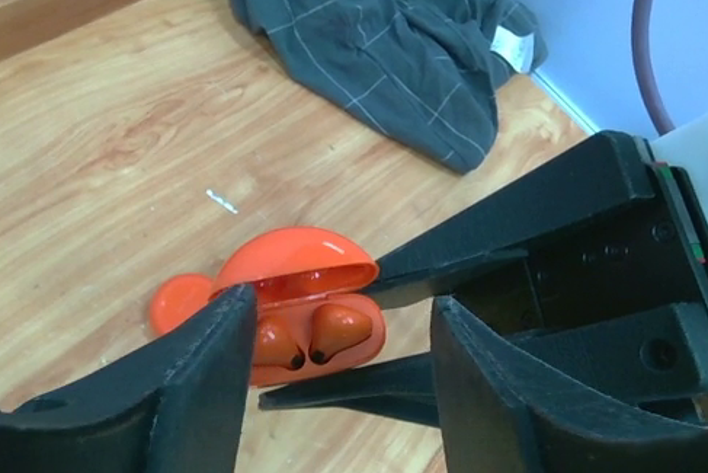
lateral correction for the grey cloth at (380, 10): right by 2.5 cm
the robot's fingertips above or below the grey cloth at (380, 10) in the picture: below
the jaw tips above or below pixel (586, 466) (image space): above
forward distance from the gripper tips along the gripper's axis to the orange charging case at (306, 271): 0.6 cm
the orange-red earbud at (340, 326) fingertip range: 0.9 cm
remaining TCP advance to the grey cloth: 38.3 cm
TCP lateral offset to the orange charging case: left by 0.9 cm
